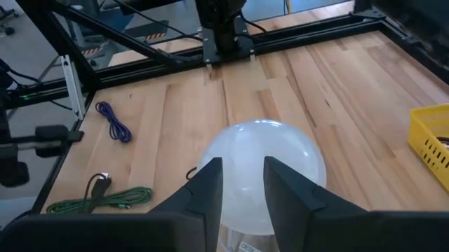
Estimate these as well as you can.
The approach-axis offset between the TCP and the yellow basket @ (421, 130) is 175 mm.
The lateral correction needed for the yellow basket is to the right.
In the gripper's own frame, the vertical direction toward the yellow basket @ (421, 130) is down.
